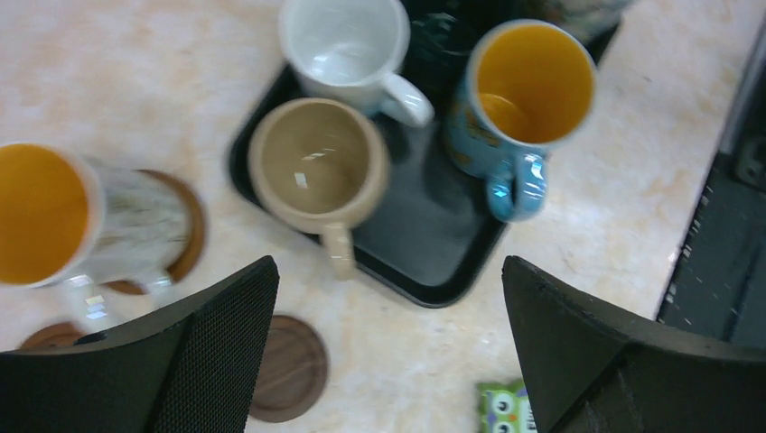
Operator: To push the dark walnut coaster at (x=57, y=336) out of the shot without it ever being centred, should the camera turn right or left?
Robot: Right.
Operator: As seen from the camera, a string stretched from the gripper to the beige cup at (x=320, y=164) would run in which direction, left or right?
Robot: Left.
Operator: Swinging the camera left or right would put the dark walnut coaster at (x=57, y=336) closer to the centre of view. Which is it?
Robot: Left.
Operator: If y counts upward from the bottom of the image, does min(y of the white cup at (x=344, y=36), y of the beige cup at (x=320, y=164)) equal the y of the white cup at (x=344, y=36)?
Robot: No.
